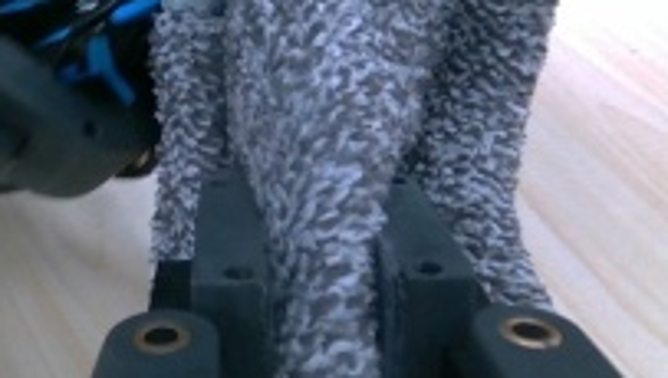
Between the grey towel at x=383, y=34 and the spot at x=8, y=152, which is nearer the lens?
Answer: grey towel at x=383, y=34
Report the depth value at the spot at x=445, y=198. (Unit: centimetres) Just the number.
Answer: 11
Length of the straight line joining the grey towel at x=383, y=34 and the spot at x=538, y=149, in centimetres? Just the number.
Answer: 18
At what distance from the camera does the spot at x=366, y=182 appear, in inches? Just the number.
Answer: 3
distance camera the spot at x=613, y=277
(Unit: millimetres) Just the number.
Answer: 236
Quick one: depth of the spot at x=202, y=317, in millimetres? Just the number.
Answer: 75
